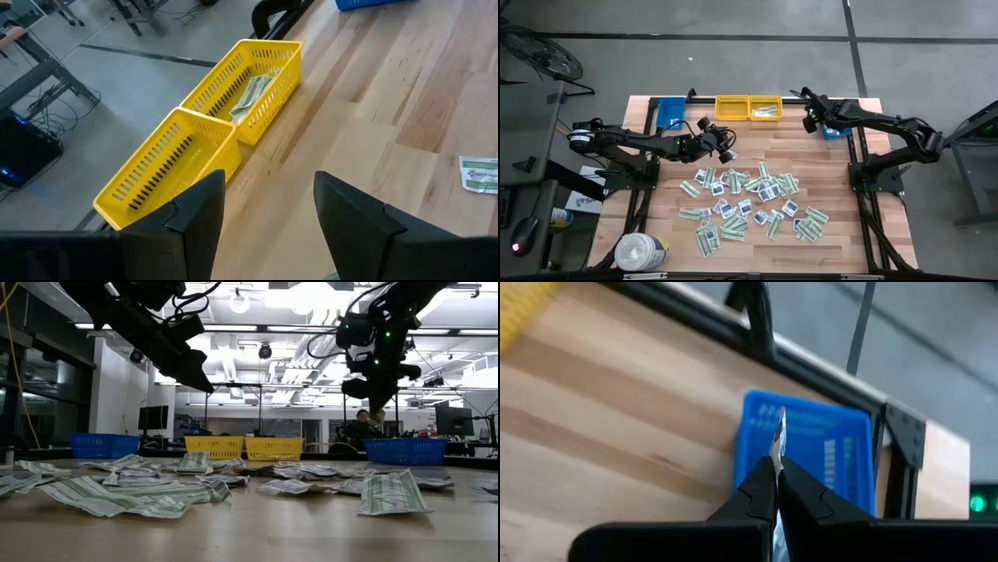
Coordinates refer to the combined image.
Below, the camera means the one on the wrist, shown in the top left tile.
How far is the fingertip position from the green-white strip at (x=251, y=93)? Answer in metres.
0.28 m.

